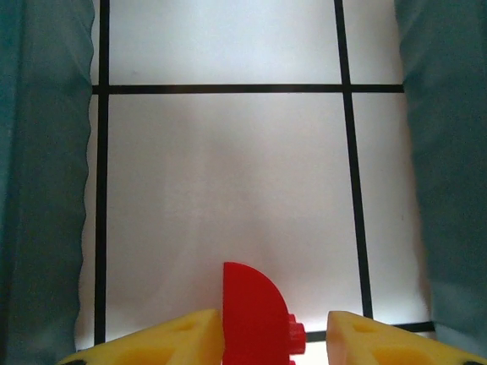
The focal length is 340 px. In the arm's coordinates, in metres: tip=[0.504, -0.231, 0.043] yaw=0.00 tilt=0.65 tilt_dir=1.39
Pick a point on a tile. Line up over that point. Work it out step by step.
Tile: at (166, 41)
Going straight down, the gripper lands at: (271, 323)
Gap right in the picture ≈ -0.040 m
Gap up in the picture ≈ 0.107 m
Picture right, in the arm's axes = (cos(yaw), sin(yaw)) = (cos(0.00), sin(0.00)) = (1.000, 0.000)
Picture up, in the arm's axes = (-sin(yaw), cos(yaw)) = (0.000, 1.000)
Move = gap right * picture right + gap up * picture up = -0.040 * (1.000, 0.000) + 0.107 * (0.000, 1.000) = (-0.040, 0.107) m
Goal = tip + move = (0.504, -0.231) + (-0.040, 0.107) = (0.464, -0.124) m
Distance to move = sqrt((-0.040)^2 + 0.107^2) = 0.114 m
Lined up already (within 0.02 m)? 0.114 >= 0.02, so no
